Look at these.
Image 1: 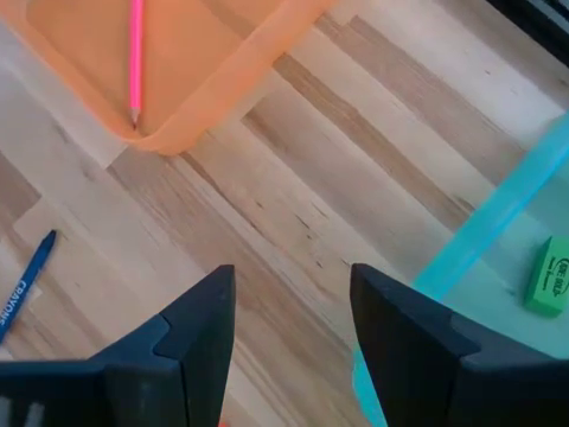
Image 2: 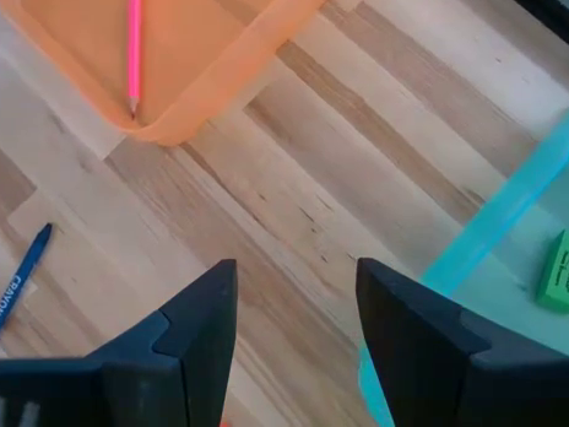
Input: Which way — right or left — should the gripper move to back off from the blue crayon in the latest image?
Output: Right
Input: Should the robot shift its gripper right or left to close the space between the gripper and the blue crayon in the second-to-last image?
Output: Left
